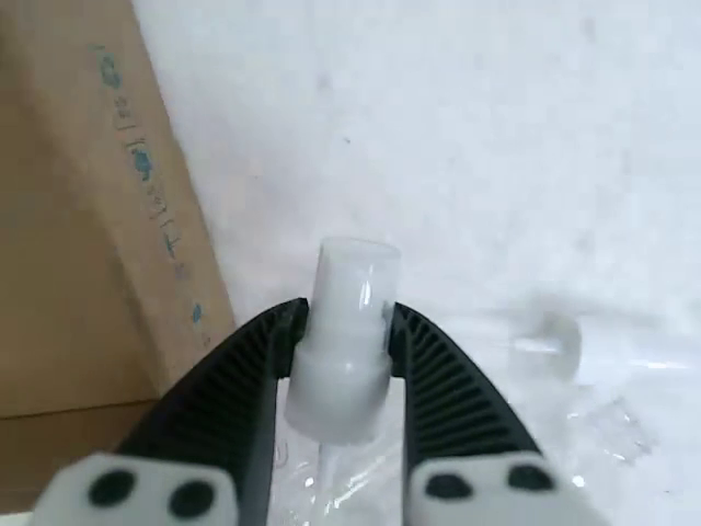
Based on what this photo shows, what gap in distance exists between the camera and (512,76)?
137 millimetres

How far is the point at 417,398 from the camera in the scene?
0.101 meters

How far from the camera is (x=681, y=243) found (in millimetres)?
152

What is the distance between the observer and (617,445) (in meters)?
0.185

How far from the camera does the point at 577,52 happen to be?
134 millimetres

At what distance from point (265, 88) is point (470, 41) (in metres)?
0.058

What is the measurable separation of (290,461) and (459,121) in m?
0.143

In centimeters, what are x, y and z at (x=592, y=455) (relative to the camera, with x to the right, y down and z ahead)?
(8.8, 7.3, 18.8)

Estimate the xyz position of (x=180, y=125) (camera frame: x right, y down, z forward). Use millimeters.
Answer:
(-53, -41, 147)

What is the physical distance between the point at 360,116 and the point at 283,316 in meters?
0.061

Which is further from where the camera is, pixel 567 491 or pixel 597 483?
pixel 597 483

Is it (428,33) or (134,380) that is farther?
(134,380)

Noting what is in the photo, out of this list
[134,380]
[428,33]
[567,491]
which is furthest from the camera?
[134,380]

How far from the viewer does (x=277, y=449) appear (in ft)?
0.636

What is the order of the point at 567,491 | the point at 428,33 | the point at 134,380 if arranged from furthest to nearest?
1. the point at 134,380
2. the point at 428,33
3. the point at 567,491

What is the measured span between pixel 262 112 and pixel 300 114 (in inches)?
0.44

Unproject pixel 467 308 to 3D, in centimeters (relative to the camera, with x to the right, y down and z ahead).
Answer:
(3.6, 1.5, 16.5)

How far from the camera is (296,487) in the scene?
0.660 ft

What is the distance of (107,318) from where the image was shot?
177mm

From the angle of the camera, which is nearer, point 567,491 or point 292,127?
point 567,491

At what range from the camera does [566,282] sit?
0.159 meters

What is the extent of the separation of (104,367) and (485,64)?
0.167 meters
